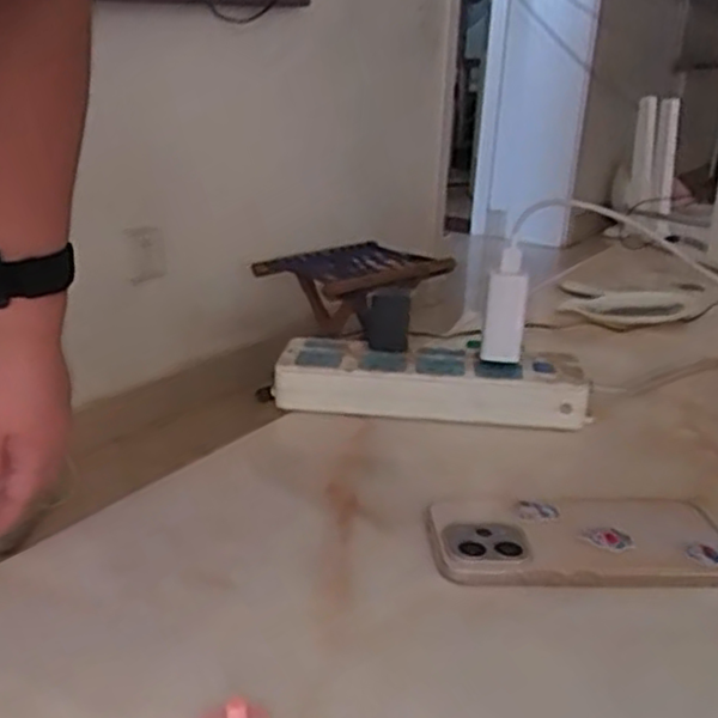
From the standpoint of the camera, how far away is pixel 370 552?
1.486ft

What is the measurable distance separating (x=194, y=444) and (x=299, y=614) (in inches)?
60.97

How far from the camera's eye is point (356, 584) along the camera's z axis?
425mm

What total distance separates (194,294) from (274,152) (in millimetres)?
388

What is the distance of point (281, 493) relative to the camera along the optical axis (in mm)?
516

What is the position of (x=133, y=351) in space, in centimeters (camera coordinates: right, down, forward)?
(-52.1, -1.7, 189.3)

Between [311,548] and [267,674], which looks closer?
[267,674]

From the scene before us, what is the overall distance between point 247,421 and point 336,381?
1.36 m

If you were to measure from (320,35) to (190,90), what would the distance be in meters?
0.34

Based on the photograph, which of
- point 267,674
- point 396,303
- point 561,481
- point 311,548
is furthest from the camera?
point 396,303

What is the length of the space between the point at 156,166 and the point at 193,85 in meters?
0.19

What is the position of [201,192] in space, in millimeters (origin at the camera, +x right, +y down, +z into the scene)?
(-365, -376, 1953)

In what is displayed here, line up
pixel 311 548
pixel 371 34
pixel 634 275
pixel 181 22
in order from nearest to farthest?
pixel 311 548 < pixel 634 275 < pixel 181 22 < pixel 371 34

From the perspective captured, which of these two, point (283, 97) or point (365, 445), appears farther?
point (283, 97)

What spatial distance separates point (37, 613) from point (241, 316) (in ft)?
5.35

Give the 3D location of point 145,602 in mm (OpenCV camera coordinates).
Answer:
(-110, 124, 404)

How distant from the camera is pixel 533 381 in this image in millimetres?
619

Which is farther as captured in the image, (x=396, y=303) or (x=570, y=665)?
(x=396, y=303)

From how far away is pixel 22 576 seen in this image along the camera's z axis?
41.0cm

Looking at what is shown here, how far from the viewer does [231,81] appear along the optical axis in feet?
6.31

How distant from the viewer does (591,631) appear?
396mm

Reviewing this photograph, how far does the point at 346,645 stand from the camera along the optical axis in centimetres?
37.5

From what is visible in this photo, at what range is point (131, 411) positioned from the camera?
6.145ft
